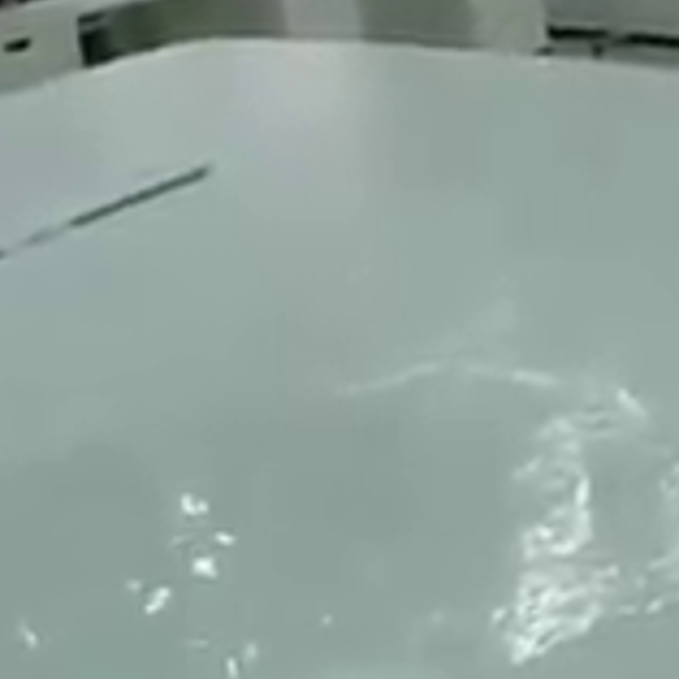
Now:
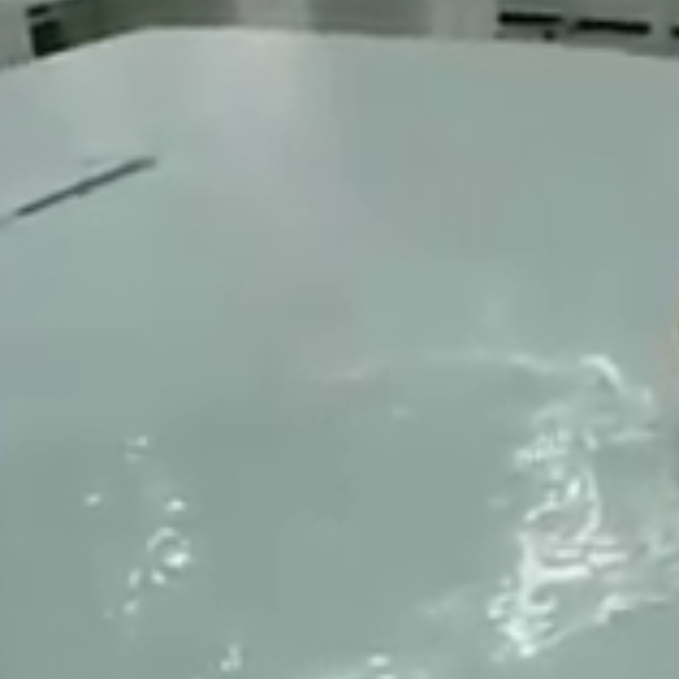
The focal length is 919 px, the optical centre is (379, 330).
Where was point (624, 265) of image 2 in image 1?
[658, 281]
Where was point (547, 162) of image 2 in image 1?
[585, 176]
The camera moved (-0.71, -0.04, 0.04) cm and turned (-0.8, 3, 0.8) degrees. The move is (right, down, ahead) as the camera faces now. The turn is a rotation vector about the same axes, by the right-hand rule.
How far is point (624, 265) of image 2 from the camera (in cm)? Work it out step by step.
In image 1: (658, 281)
Lens distortion: too large to triangulate
Estimated depth: about 41.8 cm
